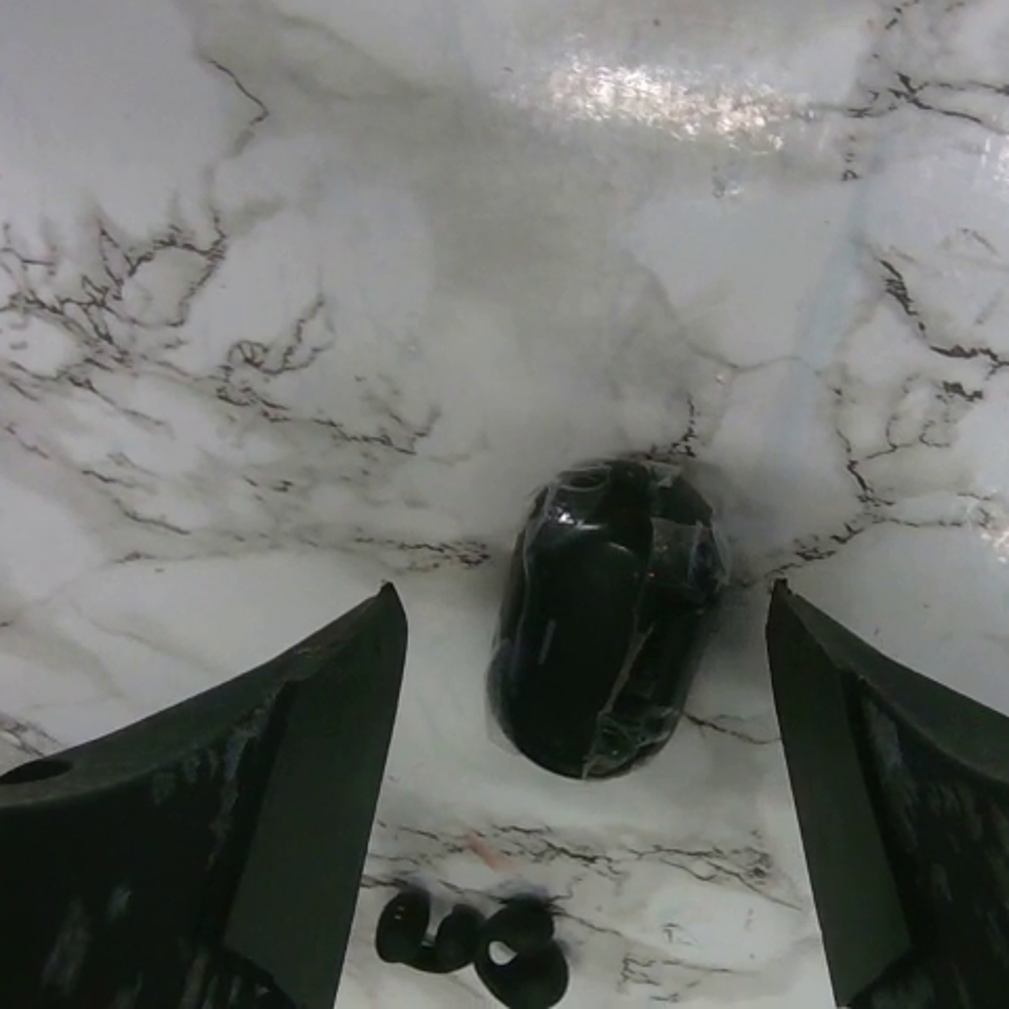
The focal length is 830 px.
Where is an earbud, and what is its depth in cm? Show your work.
Location: (404, 923)
Endpoints: (379, 919), (477, 944)
Size in the image = √((477 - 379)² + (944 - 919)²) = 101 px
True size ≈ 2.6 cm
Depth = focal length × true size / size in the image = 830 × 2.6 / 101 = 21.4 cm
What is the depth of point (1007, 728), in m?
0.085
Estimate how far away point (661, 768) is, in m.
0.183
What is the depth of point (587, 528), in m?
0.142
